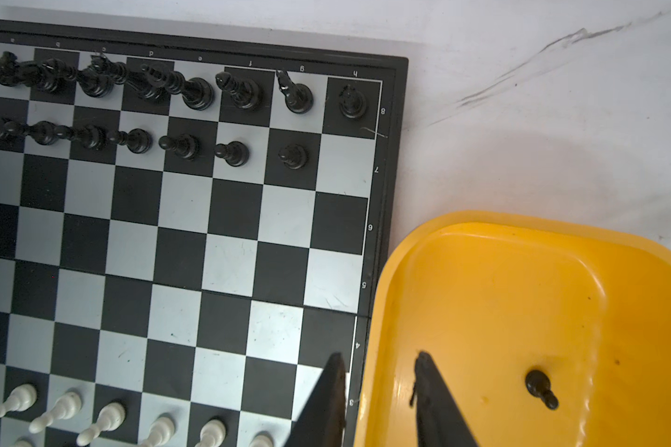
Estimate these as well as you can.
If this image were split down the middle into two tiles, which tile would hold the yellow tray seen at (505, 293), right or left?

right

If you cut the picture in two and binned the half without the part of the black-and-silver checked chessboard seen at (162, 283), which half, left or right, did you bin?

right

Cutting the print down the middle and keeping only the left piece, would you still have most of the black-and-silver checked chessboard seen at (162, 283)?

yes

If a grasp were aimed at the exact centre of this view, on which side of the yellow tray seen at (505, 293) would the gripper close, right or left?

left

